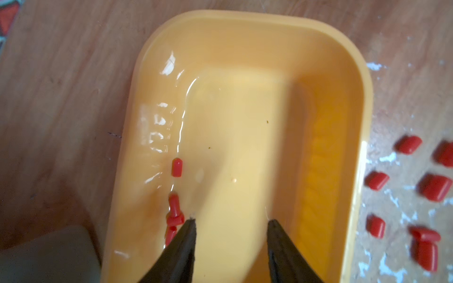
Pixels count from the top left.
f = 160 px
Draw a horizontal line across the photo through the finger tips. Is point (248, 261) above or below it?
Below
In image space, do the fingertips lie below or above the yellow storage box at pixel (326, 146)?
Below
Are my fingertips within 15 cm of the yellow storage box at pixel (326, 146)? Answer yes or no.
Yes
